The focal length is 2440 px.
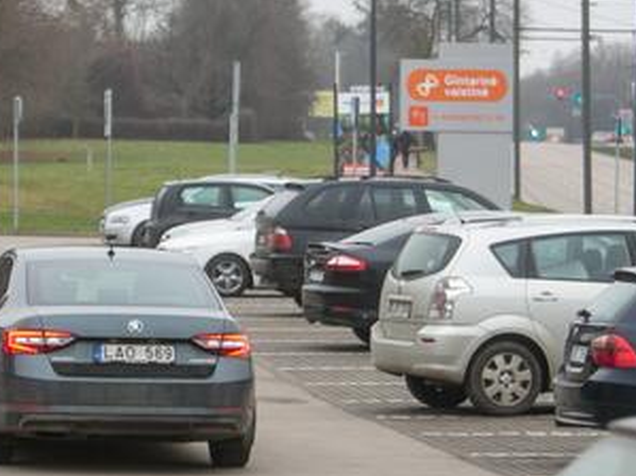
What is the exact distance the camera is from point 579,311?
61.3 ft

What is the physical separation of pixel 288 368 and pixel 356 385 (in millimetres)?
2000

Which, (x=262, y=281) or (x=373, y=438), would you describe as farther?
(x=262, y=281)

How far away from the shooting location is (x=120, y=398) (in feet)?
49.5

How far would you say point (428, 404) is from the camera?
21.8 m

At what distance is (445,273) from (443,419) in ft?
4.20

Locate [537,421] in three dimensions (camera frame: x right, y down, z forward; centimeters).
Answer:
(183, 153, 2034)

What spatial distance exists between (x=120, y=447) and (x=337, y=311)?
29.9 feet

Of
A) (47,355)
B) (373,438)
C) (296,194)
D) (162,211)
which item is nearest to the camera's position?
(47,355)

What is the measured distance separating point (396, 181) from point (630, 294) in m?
14.9

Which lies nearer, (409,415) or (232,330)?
(232,330)

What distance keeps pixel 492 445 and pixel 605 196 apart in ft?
197

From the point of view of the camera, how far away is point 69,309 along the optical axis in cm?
1533

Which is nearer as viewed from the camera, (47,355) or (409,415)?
(47,355)

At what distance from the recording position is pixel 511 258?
67.1ft

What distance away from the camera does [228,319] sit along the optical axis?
1546 centimetres

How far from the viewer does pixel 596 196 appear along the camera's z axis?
254ft

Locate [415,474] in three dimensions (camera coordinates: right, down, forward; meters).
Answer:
(0.65, 1.58, 16.21)

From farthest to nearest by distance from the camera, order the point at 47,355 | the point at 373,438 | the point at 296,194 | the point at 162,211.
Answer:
the point at 162,211 > the point at 296,194 > the point at 373,438 > the point at 47,355

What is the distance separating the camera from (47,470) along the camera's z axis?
51.5 feet

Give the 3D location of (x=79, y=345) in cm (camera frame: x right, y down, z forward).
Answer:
(-147, 66, 1506)

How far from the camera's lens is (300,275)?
3131 cm

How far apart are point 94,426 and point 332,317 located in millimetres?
11345
